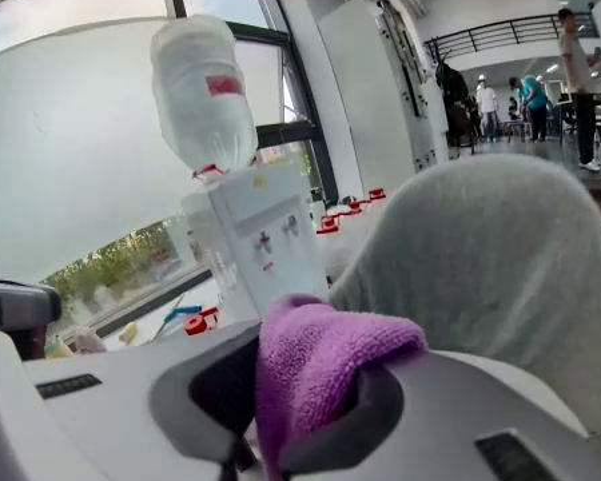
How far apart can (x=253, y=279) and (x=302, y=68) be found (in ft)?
5.682

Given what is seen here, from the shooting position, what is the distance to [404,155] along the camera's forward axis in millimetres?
1214

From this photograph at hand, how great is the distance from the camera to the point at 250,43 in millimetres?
1094

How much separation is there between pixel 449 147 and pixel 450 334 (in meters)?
2.768

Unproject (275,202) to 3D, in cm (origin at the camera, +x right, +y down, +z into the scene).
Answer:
(-6.9, -10.6, 55.5)

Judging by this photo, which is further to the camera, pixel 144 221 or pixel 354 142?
pixel 354 142

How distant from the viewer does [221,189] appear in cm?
44.0

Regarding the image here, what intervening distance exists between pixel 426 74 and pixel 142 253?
3068 mm

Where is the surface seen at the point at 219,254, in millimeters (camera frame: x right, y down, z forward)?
(-223, 41, 536)

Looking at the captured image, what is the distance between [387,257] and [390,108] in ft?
4.275

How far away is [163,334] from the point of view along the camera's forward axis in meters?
0.691

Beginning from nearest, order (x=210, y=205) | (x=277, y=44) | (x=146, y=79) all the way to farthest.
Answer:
1. (x=210, y=205)
2. (x=146, y=79)
3. (x=277, y=44)

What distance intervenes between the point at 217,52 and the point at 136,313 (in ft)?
3.836

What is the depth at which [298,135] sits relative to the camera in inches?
57.62

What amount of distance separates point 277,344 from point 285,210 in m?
0.515

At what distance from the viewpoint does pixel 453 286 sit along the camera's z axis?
9.64 inches

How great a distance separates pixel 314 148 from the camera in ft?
5.398

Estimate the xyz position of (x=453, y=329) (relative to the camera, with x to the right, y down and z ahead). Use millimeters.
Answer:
(231, 137, 259)

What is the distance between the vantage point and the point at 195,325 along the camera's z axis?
522 millimetres

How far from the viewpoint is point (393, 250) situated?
27.1 cm

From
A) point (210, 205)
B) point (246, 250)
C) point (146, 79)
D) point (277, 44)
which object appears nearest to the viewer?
point (210, 205)

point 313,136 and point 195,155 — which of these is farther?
point 313,136

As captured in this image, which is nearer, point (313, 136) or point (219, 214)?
point (219, 214)
